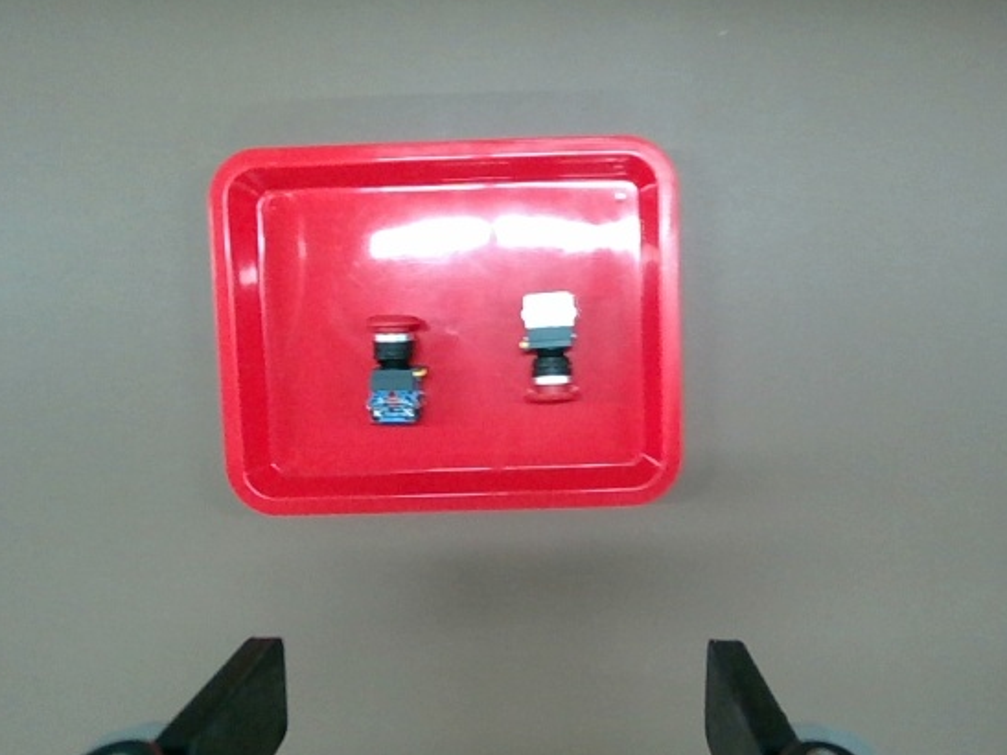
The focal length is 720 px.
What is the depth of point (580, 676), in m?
0.56
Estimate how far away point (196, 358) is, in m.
0.54
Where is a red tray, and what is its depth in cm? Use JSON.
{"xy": [437, 231], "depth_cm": 53.4}
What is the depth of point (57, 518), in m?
0.55
